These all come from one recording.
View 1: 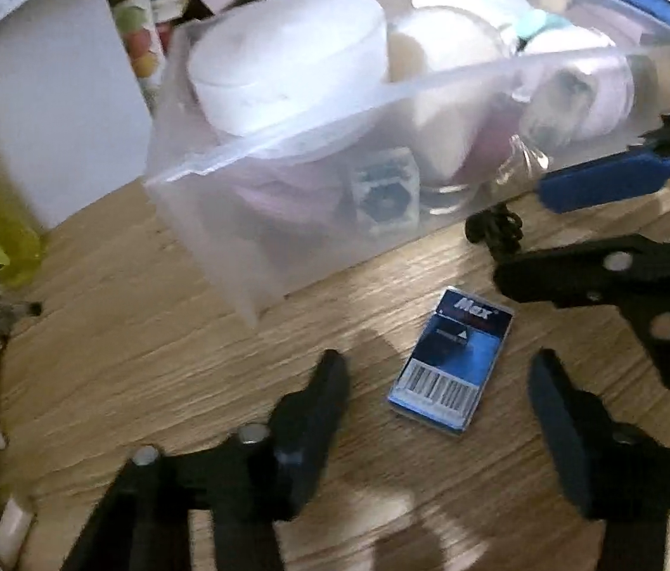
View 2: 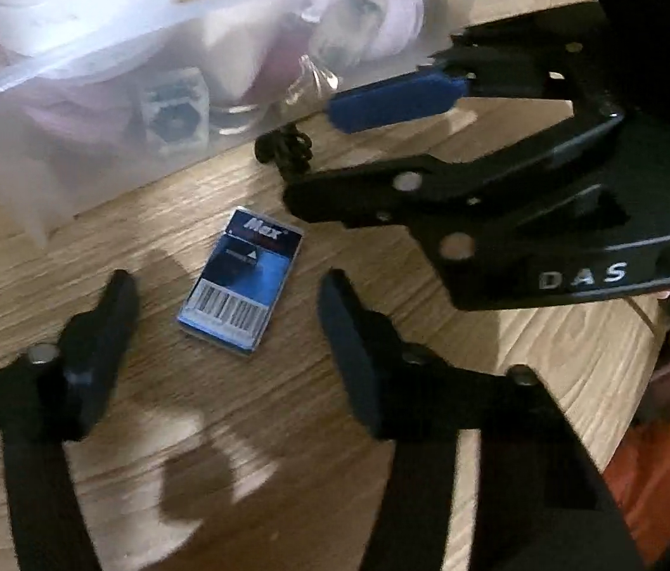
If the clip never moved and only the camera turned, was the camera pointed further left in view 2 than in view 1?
no
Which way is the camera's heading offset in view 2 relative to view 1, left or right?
right
